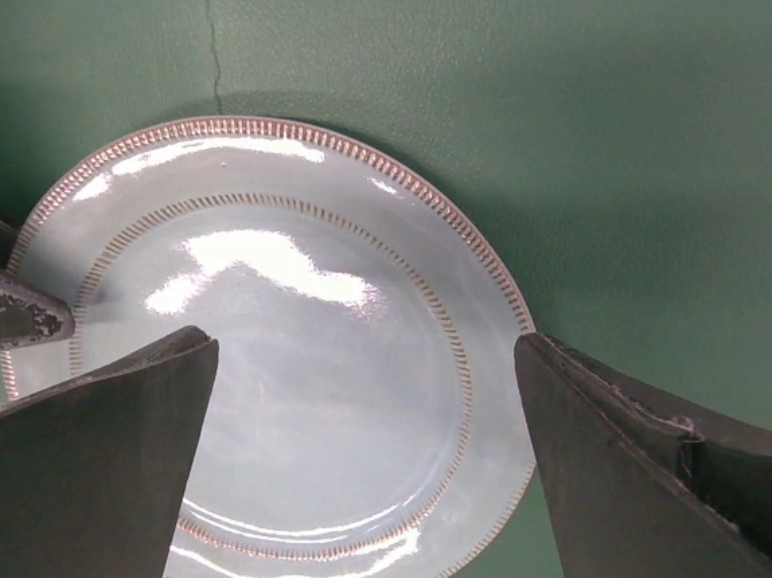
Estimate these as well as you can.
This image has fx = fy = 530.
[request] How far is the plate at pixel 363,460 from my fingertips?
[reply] Around 0.101 metres to the plate at pixel 363,460.
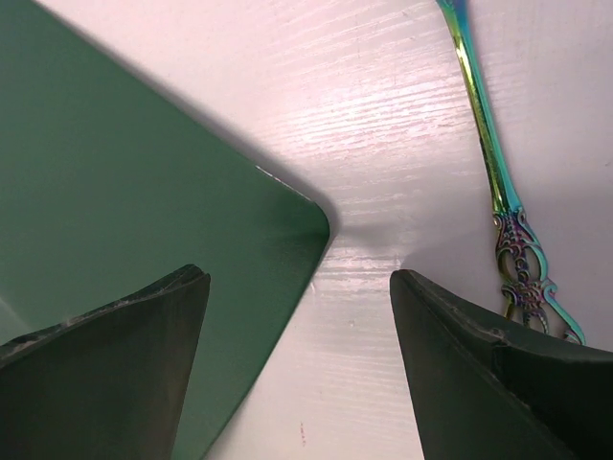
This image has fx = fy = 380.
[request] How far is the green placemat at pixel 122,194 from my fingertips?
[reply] Around 0.145 metres to the green placemat at pixel 122,194.
